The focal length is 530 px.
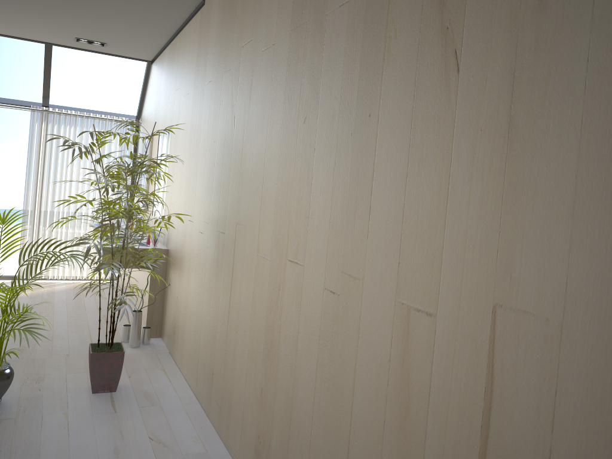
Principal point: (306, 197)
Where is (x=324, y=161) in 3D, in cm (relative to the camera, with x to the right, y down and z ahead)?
(7, -14, 200)

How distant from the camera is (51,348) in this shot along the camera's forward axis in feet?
13.4

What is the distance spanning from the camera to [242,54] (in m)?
3.05

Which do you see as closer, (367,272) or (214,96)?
(367,272)

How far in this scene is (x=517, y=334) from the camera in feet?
3.67

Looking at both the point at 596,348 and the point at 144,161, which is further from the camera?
the point at 144,161

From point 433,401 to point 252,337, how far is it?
4.43ft

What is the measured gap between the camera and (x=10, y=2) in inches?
177

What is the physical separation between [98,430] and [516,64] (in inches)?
109

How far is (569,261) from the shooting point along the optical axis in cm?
102

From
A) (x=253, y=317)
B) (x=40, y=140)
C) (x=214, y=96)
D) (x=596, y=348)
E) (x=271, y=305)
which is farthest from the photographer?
(x=40, y=140)

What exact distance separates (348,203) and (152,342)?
10.6 feet

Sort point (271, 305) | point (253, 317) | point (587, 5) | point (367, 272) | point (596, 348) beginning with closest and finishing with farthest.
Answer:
point (596, 348) < point (587, 5) < point (367, 272) < point (271, 305) < point (253, 317)

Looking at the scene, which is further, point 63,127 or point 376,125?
point 63,127

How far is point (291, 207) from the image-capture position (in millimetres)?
2243

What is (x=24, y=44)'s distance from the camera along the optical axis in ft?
50.2

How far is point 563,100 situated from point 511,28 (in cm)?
24

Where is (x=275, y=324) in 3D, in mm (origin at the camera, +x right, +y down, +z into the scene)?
(-132, 554, 2308)

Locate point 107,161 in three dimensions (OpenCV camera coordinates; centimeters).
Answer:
(-250, -46, 668)

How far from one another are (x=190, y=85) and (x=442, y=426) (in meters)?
3.54

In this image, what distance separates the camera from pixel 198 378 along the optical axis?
3.38m

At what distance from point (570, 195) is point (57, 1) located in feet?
14.8

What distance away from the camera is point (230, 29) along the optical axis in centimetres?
330
